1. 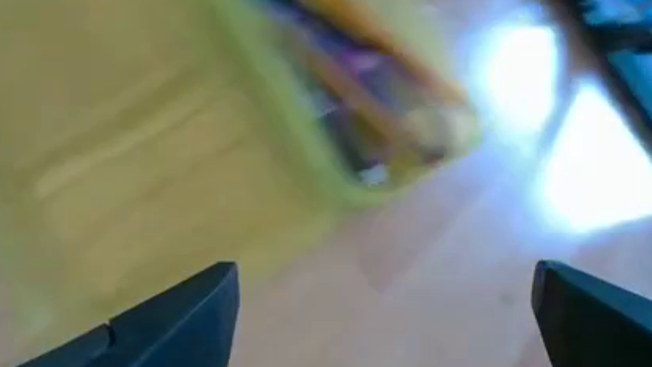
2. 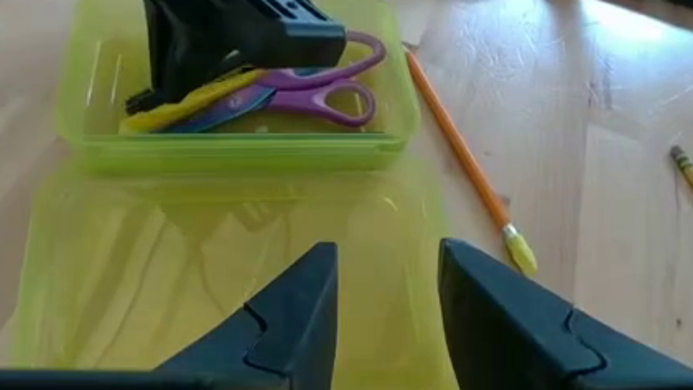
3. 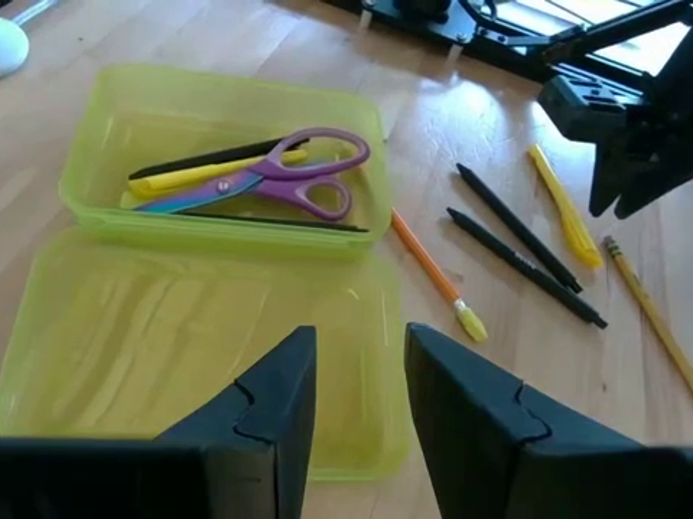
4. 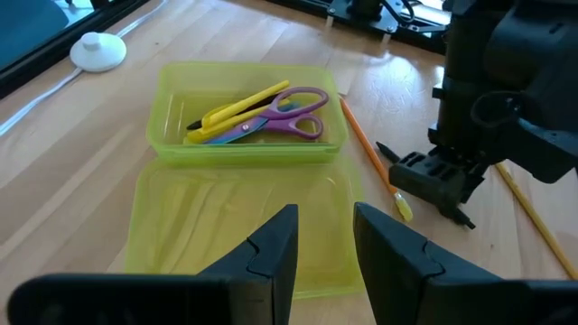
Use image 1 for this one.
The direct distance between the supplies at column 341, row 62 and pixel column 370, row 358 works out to 184 millimeters.
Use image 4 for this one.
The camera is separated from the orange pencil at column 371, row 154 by 368 millimeters.
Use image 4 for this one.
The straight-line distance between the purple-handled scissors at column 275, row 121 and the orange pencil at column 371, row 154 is 127 millimeters.
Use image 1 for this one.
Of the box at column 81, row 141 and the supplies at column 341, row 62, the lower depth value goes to the box.
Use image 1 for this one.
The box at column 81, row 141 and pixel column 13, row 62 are 44 millimeters apart.
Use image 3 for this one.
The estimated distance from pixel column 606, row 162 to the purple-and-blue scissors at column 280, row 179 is 237 millimeters.
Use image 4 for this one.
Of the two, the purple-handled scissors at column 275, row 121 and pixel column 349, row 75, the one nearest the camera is the purple-handled scissors at column 275, row 121.
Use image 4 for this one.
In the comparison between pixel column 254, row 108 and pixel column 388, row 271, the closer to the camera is pixel column 388, row 271.
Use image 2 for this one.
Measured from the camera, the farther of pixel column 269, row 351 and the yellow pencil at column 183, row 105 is the yellow pencil at column 183, row 105.
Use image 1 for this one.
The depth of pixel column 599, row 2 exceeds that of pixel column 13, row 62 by 348 millimeters.
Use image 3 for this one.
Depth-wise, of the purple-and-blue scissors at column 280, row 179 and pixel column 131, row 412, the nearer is pixel column 131, row 412.
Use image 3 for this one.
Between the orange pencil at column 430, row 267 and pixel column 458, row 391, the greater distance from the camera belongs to the orange pencil at column 430, row 267.
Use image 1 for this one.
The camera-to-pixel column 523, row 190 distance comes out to 402 millimeters.
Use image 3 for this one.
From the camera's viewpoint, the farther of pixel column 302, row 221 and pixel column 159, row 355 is pixel column 302, row 221.
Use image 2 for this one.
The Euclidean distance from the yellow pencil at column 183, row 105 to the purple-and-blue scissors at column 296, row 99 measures 76 millimeters.
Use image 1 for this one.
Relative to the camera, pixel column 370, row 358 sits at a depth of 270 millimeters.
